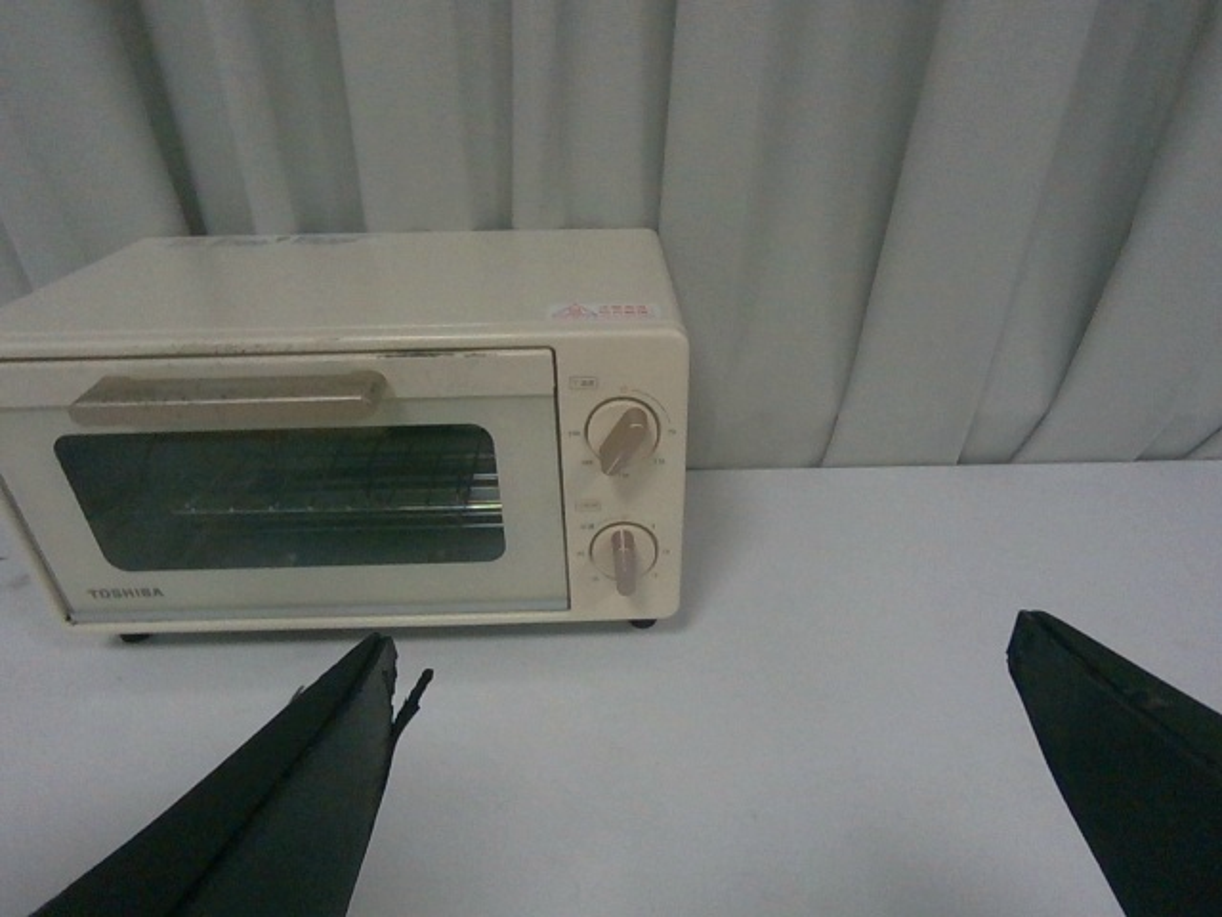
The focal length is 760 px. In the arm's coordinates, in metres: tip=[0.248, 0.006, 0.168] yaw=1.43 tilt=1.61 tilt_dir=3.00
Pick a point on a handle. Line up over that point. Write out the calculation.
Handle: pixel (121, 400)
Spot straight below the gripper: below the image
Gap right in the image ≈ -0.230 m
Gap up in the image ≈ 0.232 m
Image right, in the arm's axes = (cos(yaw), sin(yaw)) = (cos(1.43), sin(1.43)) = (0.140, 0.990)
Image up, in the arm's axes = (-sin(yaw), cos(yaw)) = (-0.990, 0.140)
Move = gap right × image right + gap up × image up = -0.230 × (0.140, 0.990) + 0.232 × (-0.990, 0.140) = (-0.262, -0.195) m
Goal = tip + move = (0.248, 0.006) + (-0.262, -0.195) = (-0.014, -0.189) m
Distance to move = √((-0.262)² + (-0.195)²) = 0.327 m
Already lined up (within 0.02 m)? 0.327 ≥ 0.02, so no
